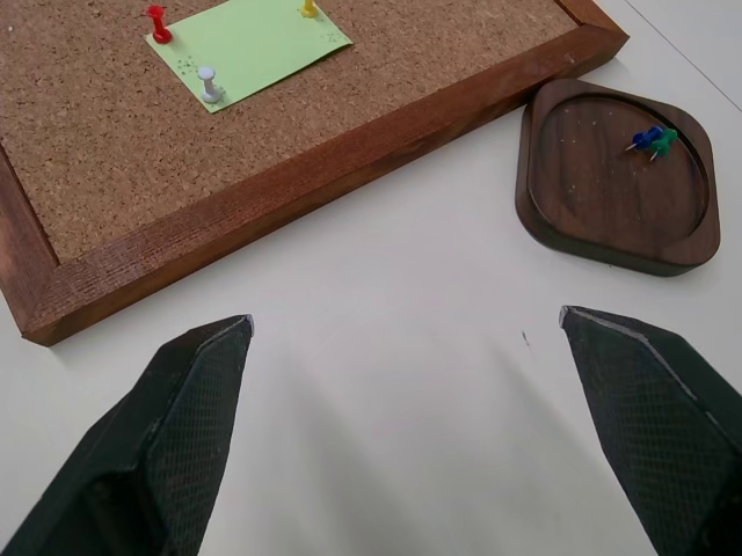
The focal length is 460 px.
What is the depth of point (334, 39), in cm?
20.6
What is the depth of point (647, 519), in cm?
7.3
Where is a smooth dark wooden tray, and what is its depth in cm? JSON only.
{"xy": [615, 176], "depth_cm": 20.1}
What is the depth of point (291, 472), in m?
0.149
